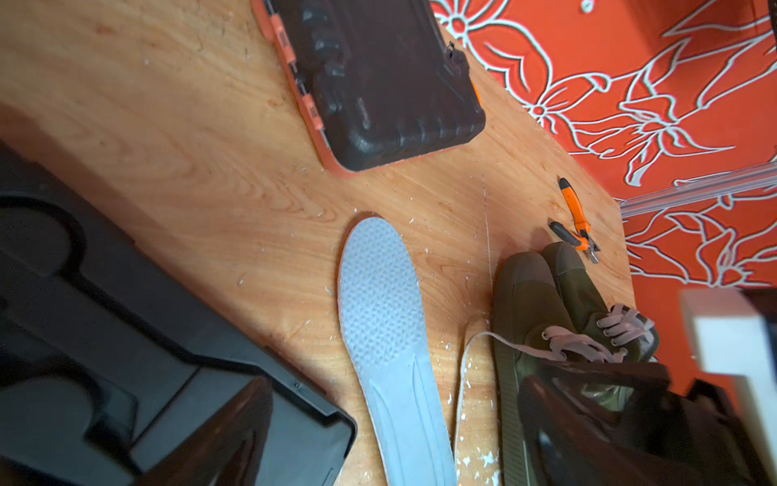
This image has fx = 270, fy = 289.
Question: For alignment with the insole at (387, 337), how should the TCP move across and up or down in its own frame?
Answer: Left 0.5 cm; down 8.5 cm

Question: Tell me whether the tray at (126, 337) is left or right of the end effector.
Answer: Left

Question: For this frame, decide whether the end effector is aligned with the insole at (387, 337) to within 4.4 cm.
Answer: No

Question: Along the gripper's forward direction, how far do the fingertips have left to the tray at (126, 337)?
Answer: 3.2 cm

